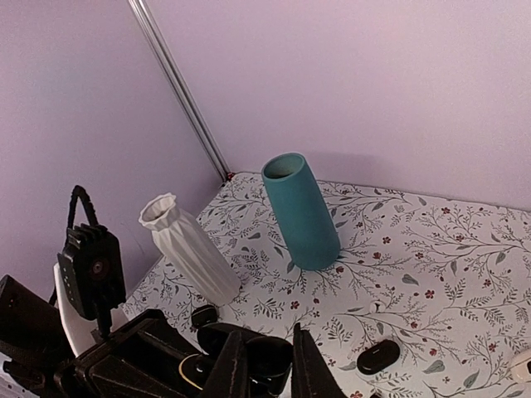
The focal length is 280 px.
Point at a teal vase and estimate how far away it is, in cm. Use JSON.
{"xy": [295, 198], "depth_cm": 41.6}
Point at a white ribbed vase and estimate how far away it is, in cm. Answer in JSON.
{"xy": [179, 236], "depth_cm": 41.4}
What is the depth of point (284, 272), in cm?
54.0
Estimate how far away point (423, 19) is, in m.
0.327
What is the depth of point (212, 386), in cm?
6.0
